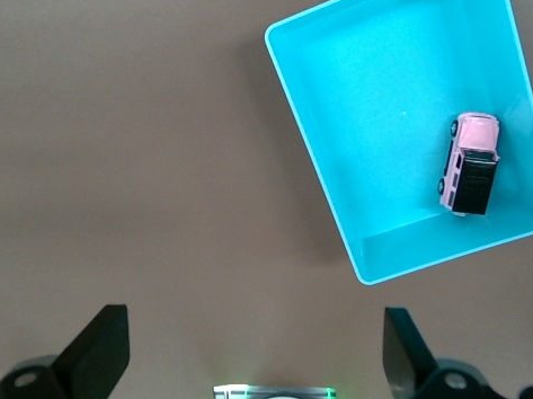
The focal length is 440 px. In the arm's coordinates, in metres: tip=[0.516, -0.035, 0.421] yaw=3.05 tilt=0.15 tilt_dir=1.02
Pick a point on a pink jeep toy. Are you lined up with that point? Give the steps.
Pink jeep toy: pixel (464, 185)
Spot straight below the gripper: (299, 122)
Error right in the image ≈ 0.202 m
Error up in the image ≈ -0.068 m
Image right, in the arm's axes = (cos(yaw), sin(yaw)) = (cos(3.05), sin(3.05)) = (-0.996, 0.091)
Image up, in the arm's axes = (-sin(yaw), cos(yaw)) = (-0.091, -0.996)
Move = error right × image right + error up × image up = 0.202 × (-0.996, 0.091) + (-0.068) × (-0.091, -0.996) = (-0.195, 0.086) m
New position = tip + move = (0.516, -0.035) + (-0.195, 0.086) = (0.321, 0.051) m
Distance to move = √((-0.195)² + 0.086²) = 0.213 m
Lined up (within 0.02 m)? 0.213 ≥ 0.02, so no
